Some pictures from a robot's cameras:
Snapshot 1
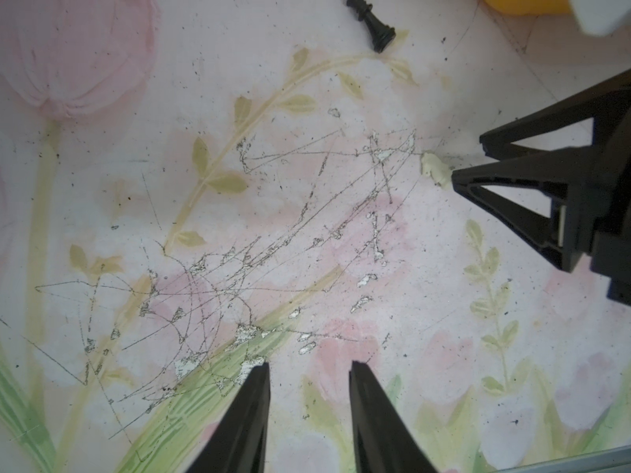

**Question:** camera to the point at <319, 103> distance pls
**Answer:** 20.5cm.

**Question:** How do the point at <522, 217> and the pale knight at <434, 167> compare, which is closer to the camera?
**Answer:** The point at <522, 217>.

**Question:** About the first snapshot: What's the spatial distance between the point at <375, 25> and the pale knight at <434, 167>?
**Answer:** 11.1cm.

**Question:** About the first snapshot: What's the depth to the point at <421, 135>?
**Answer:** 21.8cm.

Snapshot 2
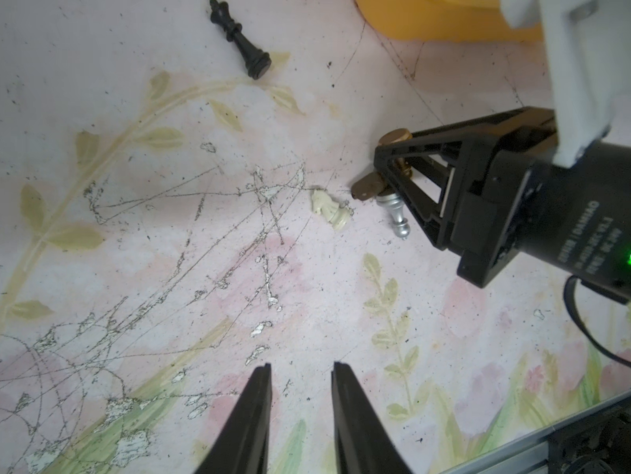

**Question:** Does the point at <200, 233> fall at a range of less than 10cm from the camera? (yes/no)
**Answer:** No.

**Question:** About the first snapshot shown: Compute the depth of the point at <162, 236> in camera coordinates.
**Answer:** 20.1cm.

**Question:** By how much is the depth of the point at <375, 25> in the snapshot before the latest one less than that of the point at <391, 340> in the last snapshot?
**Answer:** 5.1cm.

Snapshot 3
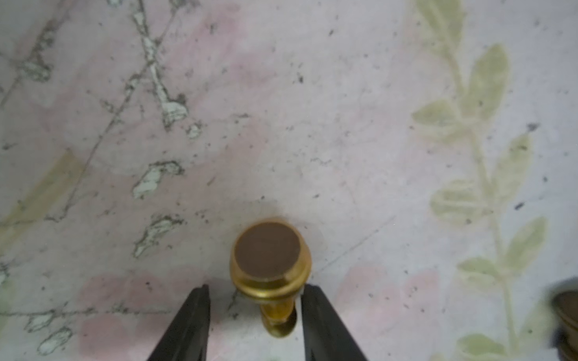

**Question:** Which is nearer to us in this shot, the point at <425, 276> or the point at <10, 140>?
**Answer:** The point at <10, 140>.

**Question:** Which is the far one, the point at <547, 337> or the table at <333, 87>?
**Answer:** The point at <547, 337>.

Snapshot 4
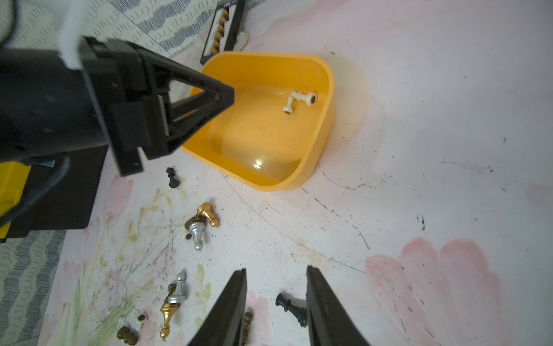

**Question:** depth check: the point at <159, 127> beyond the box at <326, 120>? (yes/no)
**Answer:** No.

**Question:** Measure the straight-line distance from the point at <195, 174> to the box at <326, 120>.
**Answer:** 26.7cm.

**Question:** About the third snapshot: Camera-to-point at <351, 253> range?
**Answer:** 10.7cm.

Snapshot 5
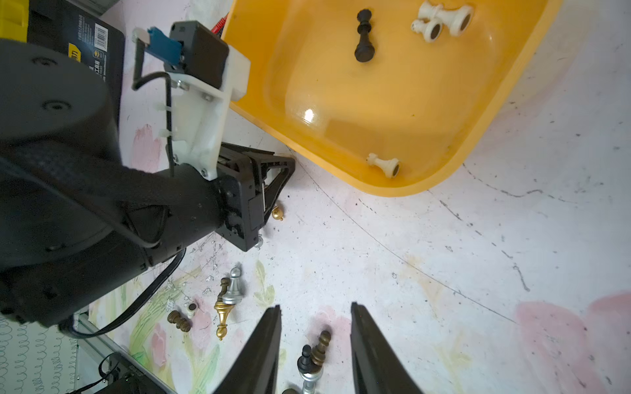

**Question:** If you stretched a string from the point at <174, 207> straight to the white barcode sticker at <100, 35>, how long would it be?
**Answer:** 52.4cm.

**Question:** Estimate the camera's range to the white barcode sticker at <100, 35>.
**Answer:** 43.4cm.

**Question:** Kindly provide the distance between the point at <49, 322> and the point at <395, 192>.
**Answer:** 19.9cm.

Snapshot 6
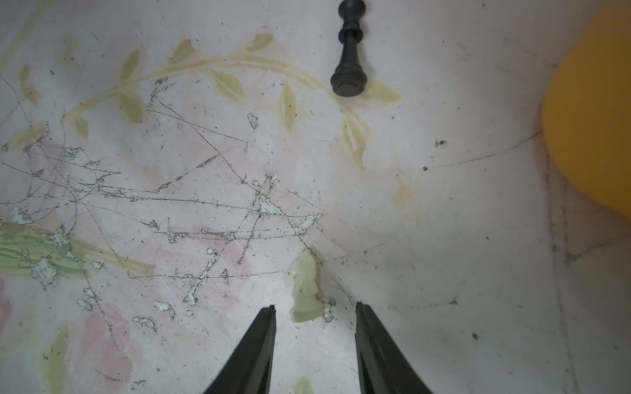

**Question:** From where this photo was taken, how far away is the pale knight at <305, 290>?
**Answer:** 11.5cm.

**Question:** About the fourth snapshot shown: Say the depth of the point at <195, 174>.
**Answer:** 37.1cm.

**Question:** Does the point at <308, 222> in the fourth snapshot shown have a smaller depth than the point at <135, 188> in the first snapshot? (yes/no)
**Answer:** No.

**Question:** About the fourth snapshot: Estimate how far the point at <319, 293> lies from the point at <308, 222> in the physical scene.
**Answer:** 17.8cm.

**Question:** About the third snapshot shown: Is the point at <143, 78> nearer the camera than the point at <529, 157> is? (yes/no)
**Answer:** Yes.

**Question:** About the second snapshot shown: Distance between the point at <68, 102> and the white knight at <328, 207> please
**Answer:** 17.4cm.

